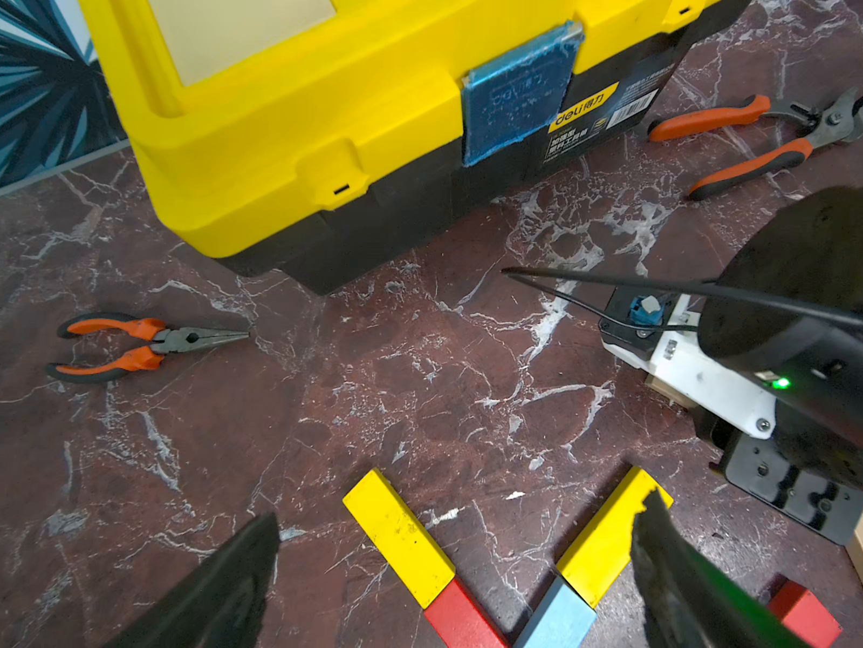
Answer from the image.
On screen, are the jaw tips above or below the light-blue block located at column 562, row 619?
In the image, the jaw tips are above the light-blue block located at column 562, row 619.

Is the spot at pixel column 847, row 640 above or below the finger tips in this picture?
In the picture, the spot at pixel column 847, row 640 is below the finger tips.

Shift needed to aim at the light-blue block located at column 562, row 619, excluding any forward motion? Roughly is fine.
Adjust 7 centimetres right and 19 centimetres down.

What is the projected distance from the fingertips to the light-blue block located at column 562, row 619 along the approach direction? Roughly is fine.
7 centimetres or so.

